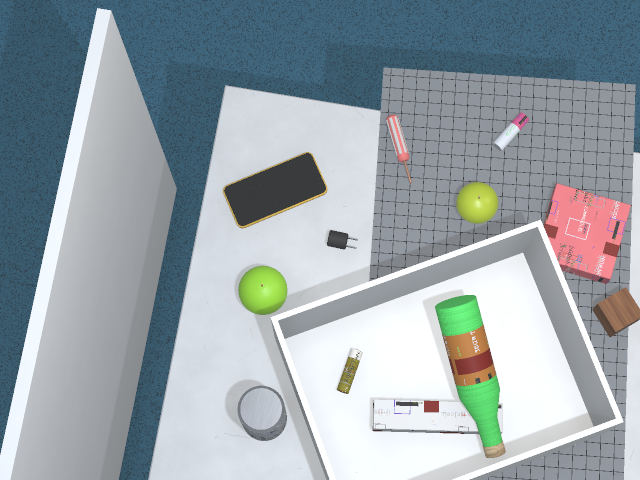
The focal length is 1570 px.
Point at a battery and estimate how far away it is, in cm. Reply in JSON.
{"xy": [510, 131], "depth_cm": 236.9}
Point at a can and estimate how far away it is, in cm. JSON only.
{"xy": [262, 413], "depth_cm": 217.4}
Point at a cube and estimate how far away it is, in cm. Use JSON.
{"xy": [617, 312], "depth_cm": 227.5}
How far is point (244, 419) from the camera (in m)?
2.17
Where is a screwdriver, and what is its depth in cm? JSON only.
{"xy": [398, 140], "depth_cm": 236.7}
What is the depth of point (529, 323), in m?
2.32
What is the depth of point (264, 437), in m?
2.23
